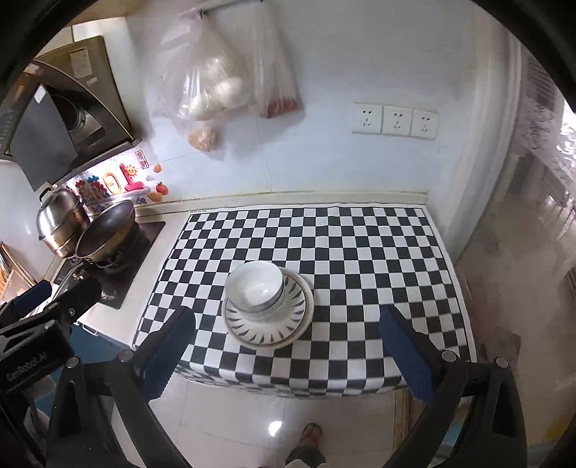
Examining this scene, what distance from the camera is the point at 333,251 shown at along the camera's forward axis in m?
0.602

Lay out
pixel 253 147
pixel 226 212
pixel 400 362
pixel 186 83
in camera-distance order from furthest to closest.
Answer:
1. pixel 226 212
2. pixel 253 147
3. pixel 186 83
4. pixel 400 362

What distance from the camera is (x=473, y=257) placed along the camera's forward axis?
0.546m

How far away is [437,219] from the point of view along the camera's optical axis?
0.696 meters

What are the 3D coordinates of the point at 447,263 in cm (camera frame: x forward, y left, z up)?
(52.0, -44.0, -4.5)

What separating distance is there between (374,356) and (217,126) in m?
0.742

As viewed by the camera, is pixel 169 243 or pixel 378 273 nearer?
pixel 378 273

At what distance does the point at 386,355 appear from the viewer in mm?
394

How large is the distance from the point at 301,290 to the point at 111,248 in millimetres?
633

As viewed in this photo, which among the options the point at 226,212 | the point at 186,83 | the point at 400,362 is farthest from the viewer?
the point at 226,212

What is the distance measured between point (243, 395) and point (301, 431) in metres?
0.380

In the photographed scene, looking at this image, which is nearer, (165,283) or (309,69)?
(309,69)

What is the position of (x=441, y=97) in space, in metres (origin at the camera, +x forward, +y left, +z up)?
(0.426, -0.436, 0.438)

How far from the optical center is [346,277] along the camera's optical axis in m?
0.541

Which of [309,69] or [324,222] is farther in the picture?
[324,222]

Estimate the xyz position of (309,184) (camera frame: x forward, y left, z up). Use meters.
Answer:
(0.727, -0.056, 0.213)

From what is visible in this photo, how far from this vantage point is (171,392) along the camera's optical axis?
3.345 feet

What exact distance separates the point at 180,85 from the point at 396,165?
690 mm

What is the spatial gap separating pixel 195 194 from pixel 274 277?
1.891ft

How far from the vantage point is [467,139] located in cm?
44.4

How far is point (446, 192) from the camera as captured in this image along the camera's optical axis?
0.638 meters

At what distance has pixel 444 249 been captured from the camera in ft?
1.816

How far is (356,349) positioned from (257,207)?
0.567m
